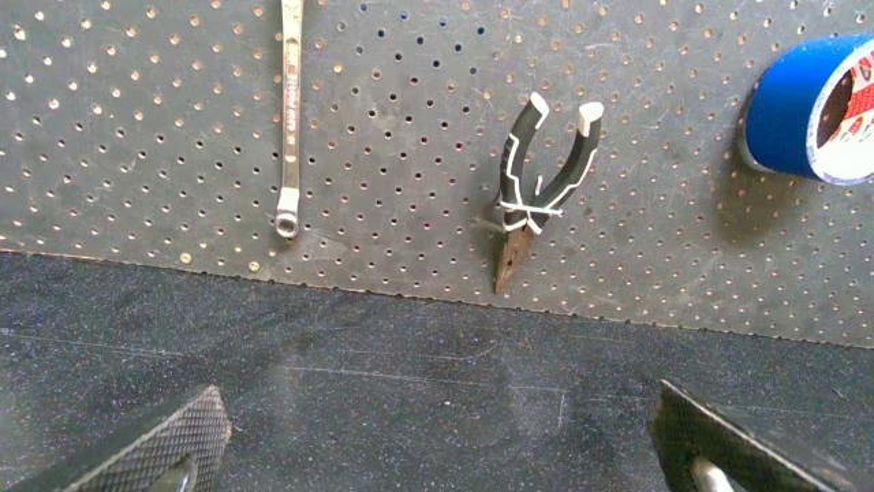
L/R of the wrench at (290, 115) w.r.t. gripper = Left
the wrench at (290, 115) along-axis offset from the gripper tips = 9.2 inches
